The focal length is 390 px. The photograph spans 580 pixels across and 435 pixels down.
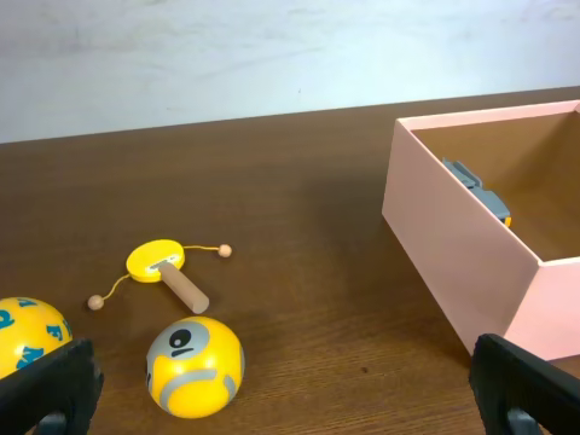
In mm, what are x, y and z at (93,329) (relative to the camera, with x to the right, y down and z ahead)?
(-149, 85, 296)

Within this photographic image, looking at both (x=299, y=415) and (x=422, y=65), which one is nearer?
(x=299, y=415)

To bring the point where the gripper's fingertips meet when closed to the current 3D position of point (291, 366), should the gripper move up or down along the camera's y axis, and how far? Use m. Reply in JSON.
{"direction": "down", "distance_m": 0.068}

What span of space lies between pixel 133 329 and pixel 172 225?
0.419ft

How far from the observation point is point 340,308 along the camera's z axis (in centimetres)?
30.7

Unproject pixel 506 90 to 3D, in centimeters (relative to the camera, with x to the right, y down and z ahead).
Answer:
(37.6, -22.1, 67.6)

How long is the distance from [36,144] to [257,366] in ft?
1.59

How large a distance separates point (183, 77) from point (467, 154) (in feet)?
1.30

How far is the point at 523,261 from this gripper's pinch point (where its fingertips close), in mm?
175

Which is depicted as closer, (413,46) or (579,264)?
(579,264)

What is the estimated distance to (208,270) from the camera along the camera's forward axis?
0.34 meters

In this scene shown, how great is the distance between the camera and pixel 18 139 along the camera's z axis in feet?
1.83

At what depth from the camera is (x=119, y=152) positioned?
526mm

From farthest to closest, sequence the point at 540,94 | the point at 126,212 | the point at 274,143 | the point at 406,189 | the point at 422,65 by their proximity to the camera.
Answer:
the point at 540,94 → the point at 422,65 → the point at 274,143 → the point at 126,212 → the point at 406,189

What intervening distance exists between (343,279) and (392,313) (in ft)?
0.16

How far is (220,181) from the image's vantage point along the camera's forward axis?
18.16 inches

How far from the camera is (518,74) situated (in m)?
0.66

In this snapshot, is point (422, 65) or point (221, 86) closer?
point (221, 86)

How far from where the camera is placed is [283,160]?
49.8cm

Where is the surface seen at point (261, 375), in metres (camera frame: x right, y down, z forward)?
(-0.019, 0.106, 0.262)

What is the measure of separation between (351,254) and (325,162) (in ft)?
0.55

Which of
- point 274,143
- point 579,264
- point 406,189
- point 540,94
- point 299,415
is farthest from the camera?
point 540,94

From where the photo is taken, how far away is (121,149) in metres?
0.53

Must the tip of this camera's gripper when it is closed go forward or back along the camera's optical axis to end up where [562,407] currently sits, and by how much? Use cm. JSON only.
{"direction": "back", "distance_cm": 3.0}

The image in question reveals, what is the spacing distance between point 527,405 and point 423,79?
0.64 meters

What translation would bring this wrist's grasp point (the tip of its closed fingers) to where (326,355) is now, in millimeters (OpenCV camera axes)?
(27, 63, 178)

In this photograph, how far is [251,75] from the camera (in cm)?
57.5
